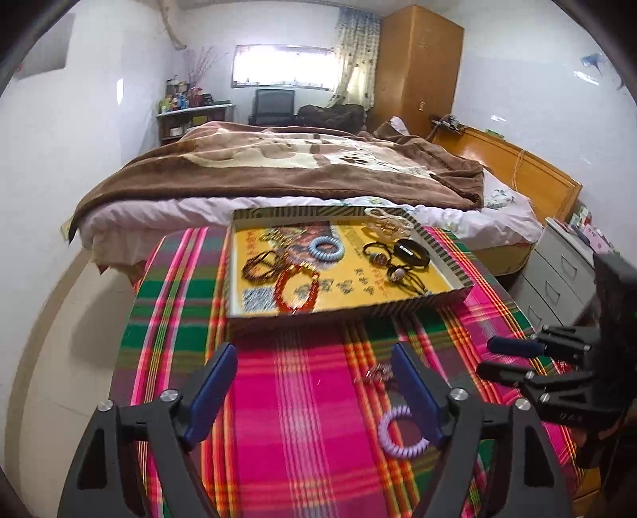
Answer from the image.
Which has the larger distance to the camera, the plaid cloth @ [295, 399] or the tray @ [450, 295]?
tray
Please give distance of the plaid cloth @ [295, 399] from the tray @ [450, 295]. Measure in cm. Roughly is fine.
23
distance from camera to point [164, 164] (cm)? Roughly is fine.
62
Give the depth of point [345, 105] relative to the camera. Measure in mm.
2102
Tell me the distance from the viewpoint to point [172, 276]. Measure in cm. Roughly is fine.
30
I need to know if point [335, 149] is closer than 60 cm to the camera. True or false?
False
